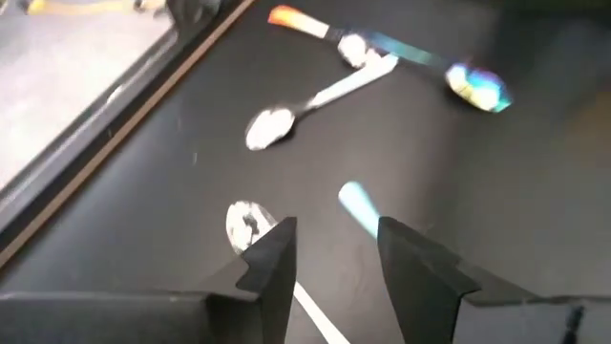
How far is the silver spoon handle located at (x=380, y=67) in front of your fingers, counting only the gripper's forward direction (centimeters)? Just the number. 24.7
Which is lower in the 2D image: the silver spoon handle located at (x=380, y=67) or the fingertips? the fingertips
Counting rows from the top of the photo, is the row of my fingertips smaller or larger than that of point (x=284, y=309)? smaller
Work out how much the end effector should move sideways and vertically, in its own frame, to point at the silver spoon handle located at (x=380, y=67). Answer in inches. right by 2.5; up by 2.0
